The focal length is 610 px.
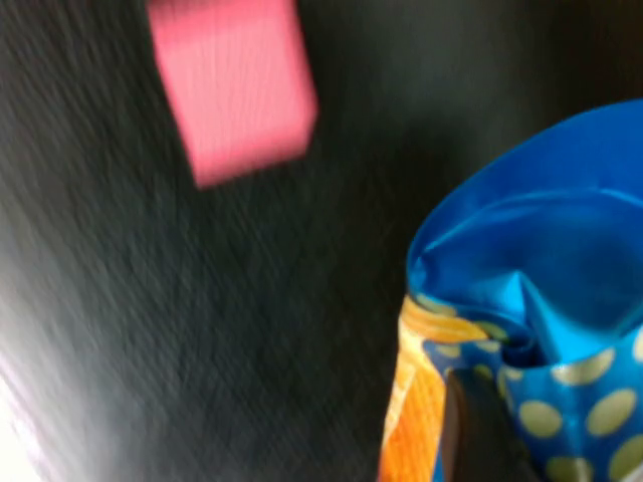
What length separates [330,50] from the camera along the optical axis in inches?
8.75

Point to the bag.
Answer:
(543, 301)

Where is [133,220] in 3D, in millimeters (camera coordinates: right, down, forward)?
(-67, -12, 221)

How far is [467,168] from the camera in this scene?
239mm

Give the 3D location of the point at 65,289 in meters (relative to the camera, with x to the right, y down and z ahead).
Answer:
(-0.092, 0.013, 0.223)

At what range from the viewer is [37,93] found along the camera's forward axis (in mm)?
210

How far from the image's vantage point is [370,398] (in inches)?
9.90

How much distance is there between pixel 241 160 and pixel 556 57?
126 millimetres

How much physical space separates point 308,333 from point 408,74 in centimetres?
10.6

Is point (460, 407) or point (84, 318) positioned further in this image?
point (84, 318)

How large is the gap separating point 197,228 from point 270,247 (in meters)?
0.028

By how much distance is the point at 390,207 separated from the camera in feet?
0.774

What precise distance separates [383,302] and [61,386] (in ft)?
0.413

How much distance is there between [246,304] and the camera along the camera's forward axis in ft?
0.769

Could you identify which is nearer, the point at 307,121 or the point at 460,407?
the point at 460,407

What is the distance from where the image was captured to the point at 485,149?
238 millimetres

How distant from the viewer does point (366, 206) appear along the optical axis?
9.22 inches
